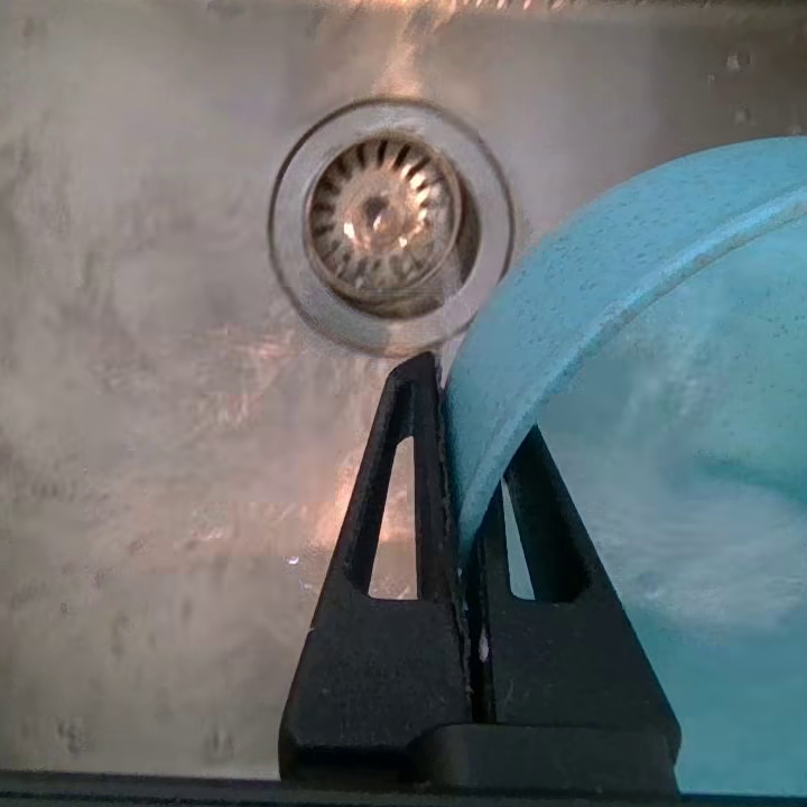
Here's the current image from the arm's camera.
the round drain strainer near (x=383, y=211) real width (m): 0.07
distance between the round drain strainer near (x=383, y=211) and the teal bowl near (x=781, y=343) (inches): 8
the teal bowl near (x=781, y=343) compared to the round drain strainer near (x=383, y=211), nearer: teal bowl
